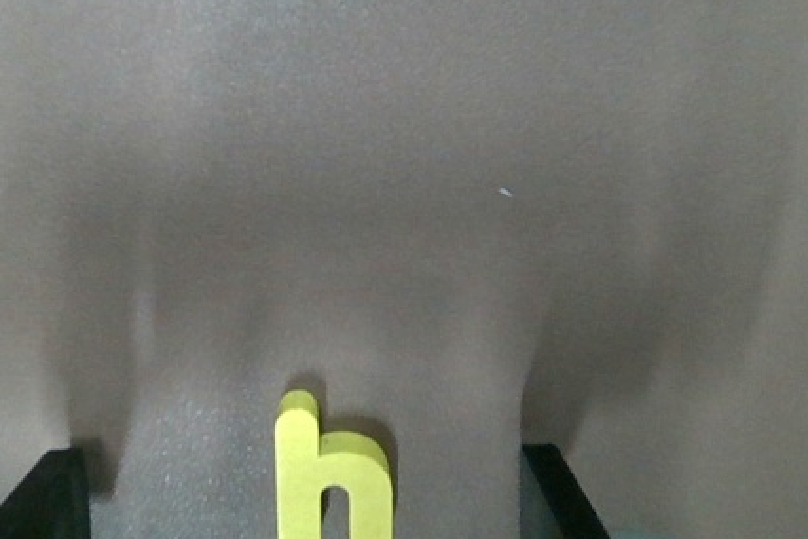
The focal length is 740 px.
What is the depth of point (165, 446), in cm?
15.0
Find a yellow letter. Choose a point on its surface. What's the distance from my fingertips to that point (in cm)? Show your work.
Where the fingertips would meet: at (304, 456), depth ≈ 16.4 cm
Yellow letter: at (317, 462), depth ≈ 14.3 cm
Ahead = object depth − fingertip depth = 14.3 − 16.4 = -2.1 cm
Right of the fingertips ≈ 0.4 cm
Down from the fingertips ≈ -0.6 cm
Straight-line distance = √(ahead² + right² + down²) = √((-2.1)² + 0.4² + (-0.6)²) = 2.2 cm
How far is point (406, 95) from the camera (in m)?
0.141
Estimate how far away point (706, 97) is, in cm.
14.1
